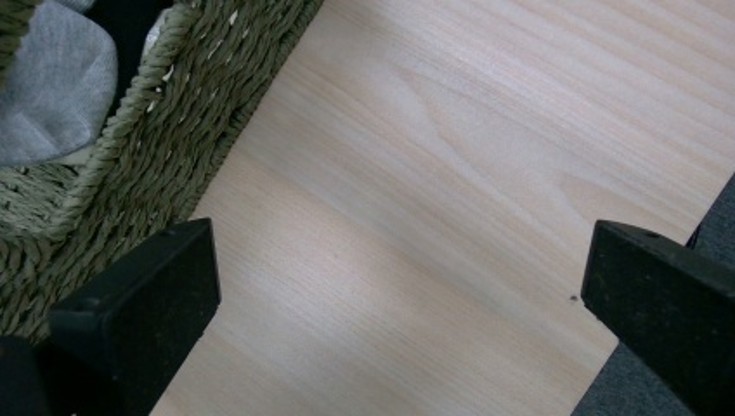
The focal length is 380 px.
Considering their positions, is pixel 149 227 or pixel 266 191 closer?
pixel 149 227

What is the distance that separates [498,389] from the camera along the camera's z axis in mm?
166

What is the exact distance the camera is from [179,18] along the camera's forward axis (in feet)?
0.355

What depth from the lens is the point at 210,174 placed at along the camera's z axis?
17.6 cm

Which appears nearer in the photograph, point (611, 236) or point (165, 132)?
point (611, 236)

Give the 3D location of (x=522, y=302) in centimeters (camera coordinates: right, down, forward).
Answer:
(6.8, 4.2, 16.5)

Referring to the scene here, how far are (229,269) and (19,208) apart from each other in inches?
4.40

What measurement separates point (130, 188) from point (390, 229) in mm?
103

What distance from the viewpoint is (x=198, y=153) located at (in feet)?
0.510

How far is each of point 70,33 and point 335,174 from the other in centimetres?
11.7

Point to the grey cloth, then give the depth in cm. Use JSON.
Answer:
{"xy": [51, 85], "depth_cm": 14.2}

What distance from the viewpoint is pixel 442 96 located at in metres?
0.169

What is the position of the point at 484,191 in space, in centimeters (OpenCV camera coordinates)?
(5.2, -0.7, 16.7)

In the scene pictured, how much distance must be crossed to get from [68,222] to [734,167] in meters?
0.247

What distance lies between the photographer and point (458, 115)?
168 mm

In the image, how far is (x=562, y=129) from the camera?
163mm

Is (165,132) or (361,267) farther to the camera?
(361,267)

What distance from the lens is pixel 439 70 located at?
169mm
